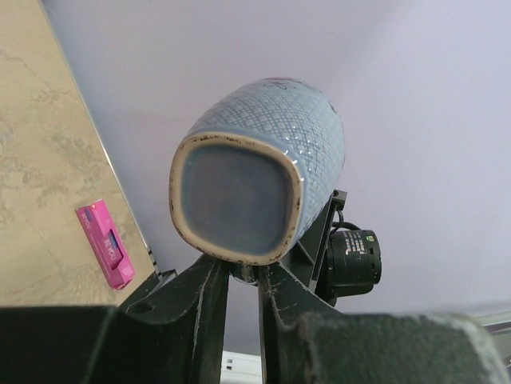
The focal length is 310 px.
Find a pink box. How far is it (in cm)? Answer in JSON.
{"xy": [94, 218], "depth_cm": 55.5}
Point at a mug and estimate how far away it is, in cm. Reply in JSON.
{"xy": [258, 164], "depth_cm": 9.3}
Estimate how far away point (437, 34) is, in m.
0.575
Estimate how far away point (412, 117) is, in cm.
61.6
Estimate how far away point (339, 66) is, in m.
0.615
